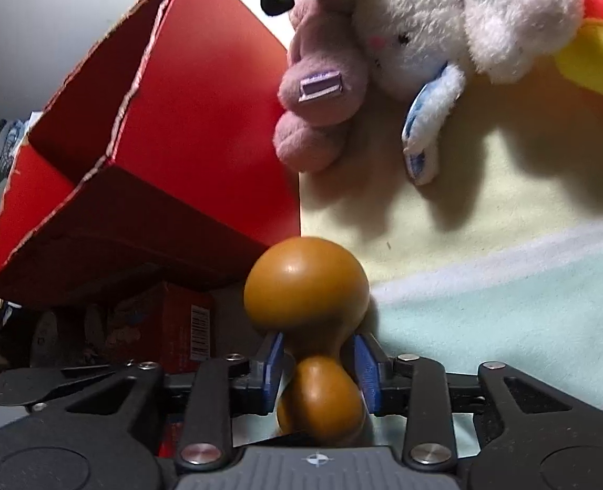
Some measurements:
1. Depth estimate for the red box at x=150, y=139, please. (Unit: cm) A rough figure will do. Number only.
16
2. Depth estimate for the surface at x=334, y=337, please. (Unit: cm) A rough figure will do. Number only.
15
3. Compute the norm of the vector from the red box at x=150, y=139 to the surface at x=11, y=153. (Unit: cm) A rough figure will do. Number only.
81
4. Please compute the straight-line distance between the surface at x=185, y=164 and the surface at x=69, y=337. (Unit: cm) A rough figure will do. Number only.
24
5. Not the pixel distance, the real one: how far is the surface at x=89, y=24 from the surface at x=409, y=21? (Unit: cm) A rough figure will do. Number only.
76
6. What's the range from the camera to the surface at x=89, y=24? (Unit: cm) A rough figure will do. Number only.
63
